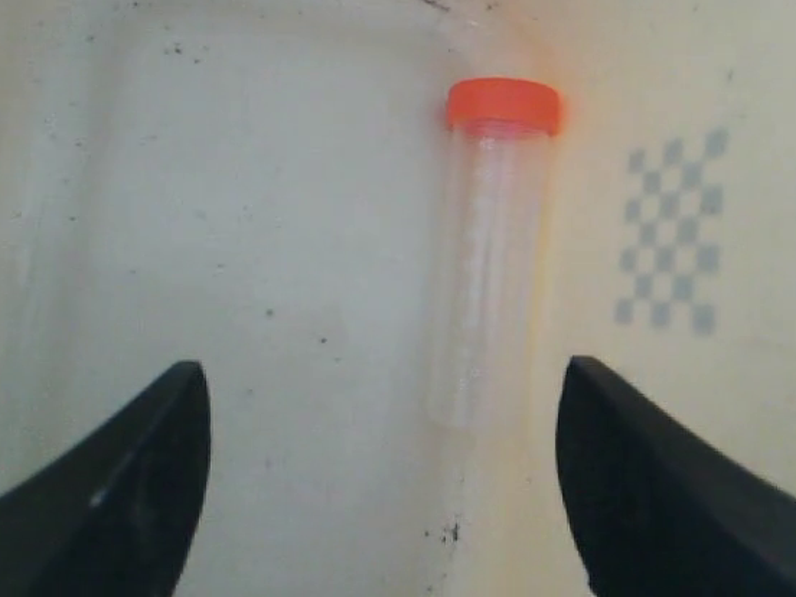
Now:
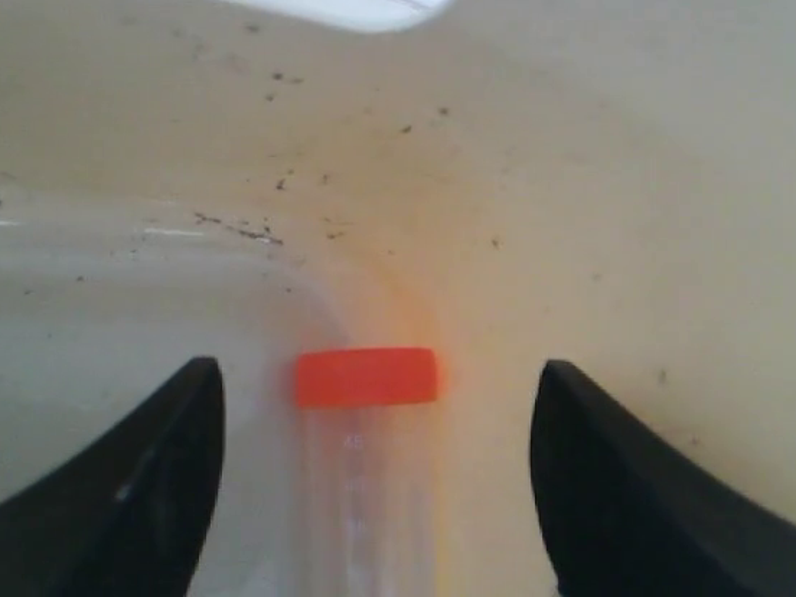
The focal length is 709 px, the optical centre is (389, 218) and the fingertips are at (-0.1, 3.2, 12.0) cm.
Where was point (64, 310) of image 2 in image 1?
[292, 35]
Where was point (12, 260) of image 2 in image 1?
out of view
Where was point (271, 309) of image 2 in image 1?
[439, 61]
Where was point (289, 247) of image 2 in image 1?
[454, 15]
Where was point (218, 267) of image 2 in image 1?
[399, 24]
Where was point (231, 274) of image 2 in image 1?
[409, 31]
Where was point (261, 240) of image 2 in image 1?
[433, 6]
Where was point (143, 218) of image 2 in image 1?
out of view
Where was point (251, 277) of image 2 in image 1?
[423, 35]
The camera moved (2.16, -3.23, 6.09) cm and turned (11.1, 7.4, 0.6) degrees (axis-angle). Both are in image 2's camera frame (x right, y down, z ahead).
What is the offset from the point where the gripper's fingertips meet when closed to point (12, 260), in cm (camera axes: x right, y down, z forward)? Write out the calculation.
Match in image 1: out of view, so can't triangulate
Depth ≈ 15.2 cm
Right of the camera = (x - centre x) * depth / focal length = (12 - 389) * 15.2 / 709 = -8.1 cm
Down from the camera = (y - centre y) * depth / focal length = (260 - 218) * 15.2 / 709 = 0.9 cm
Offset = (right, down, depth) - fingertips = (-8.1, 0.9, 15.2) - (-0.1, 3.2, 12.0) = (-8.0, -2.3, 3.2) cm
Between the fingers? no
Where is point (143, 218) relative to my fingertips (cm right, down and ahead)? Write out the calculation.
Match in image 1: out of view, so can't triangulate
Depth ≈ 16.2 cm
Right of the camera = (x - centre x) * depth / focal length = (143 - 389) * 16.2 / 709 = -5.6 cm
Down from the camera = (y - centre y) * depth / focal length = (218 - 218) * 16.2 / 709 = 0.0 cm
Offset = (right, down, depth) - fingertips = (-5.6, 0.0, 16.2) - (-0.1, 3.2, 12.0) = (-5.5, -3.2, 4.2) cm
Between the fingers? no
